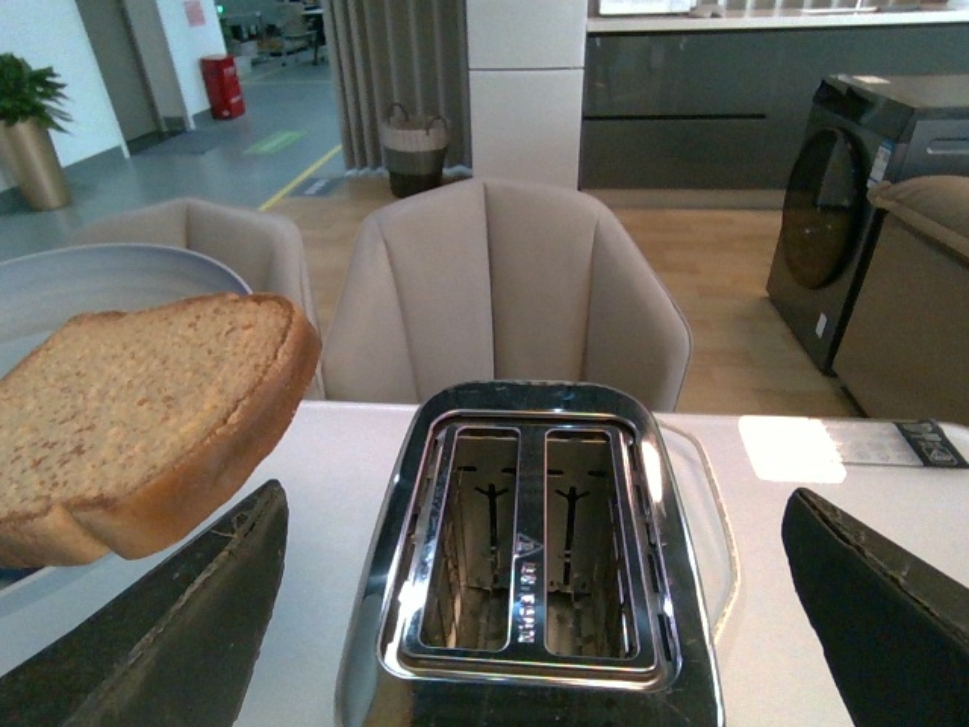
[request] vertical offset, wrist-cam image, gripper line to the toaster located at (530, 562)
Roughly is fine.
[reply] 15 centimetres down
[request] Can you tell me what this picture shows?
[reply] It shows a slice of bread near a shiny two-slot toaster on a white table, with dark gripper fingers at the edges of the view.
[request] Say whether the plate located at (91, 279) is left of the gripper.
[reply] yes
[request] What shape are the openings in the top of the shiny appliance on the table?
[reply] They are long, narrow rectangles with slightly rounded corners.
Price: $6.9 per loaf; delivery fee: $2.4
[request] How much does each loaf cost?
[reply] Each loaf costs $6.9.
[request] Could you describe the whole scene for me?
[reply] A shiny toaster with two empty slots sits on a white table, with a slice of bread and a pale round dish to its left. Beige padded chairs stand behind the table, and dark gripper fingers reach in from both sides. Farther back are a dark front-loading washing machine, grey cabinets, a curtain, a basket and a potted plant.
